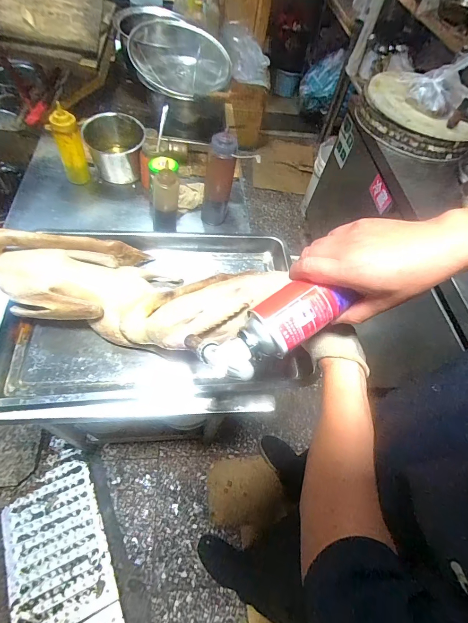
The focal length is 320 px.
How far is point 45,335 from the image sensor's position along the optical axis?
2.065 ft

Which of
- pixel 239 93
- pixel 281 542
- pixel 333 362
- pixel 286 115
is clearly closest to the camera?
pixel 333 362

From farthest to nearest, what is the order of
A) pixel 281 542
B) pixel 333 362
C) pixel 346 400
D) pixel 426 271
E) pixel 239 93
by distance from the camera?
pixel 239 93
pixel 281 542
pixel 333 362
pixel 346 400
pixel 426 271

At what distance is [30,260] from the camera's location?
0.585 metres

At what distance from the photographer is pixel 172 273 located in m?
0.775

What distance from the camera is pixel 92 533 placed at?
1098 millimetres

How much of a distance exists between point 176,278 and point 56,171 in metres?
0.498

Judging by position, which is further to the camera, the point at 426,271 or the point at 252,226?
the point at 252,226

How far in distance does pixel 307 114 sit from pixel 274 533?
256.5 centimetres

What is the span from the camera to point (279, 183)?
2.357m

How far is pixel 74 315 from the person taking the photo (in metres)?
0.581

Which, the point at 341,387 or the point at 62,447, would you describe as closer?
the point at 341,387

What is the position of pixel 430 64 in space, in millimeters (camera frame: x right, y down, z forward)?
(1194, -1501, 1951)

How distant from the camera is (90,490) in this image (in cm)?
116.2

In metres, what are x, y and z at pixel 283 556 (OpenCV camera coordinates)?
(0.167, 0.831, 1.085)

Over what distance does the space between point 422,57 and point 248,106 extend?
1069 mm

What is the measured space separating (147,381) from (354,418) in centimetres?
38.6

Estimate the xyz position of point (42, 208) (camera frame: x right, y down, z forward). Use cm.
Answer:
(-50.1, -26.9, 83.2)

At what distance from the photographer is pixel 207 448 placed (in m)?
1.276

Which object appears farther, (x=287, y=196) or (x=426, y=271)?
(x=287, y=196)

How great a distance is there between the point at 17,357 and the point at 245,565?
3.317 ft

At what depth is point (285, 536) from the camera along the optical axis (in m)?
1.114

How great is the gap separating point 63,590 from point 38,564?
0.119 m
